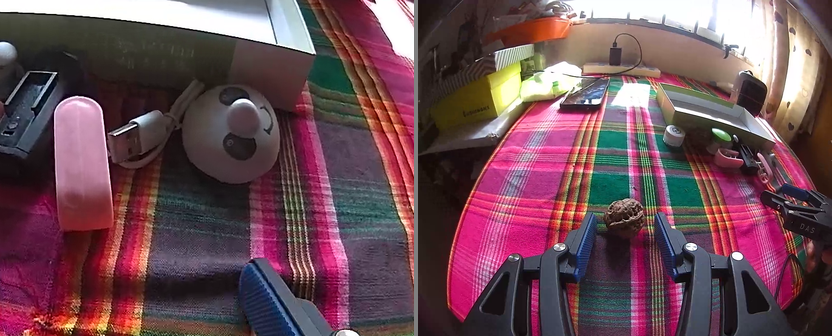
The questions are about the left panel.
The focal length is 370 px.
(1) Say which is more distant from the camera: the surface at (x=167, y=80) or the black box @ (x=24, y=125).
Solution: the surface at (x=167, y=80)
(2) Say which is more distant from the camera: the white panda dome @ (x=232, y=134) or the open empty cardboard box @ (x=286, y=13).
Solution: the open empty cardboard box
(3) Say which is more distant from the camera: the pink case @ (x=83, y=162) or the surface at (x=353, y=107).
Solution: the surface at (x=353, y=107)
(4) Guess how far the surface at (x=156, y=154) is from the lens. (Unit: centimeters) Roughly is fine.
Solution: 15 centimeters
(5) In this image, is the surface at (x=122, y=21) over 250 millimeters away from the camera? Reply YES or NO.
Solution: NO
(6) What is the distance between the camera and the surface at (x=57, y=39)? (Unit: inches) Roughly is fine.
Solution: 6 inches
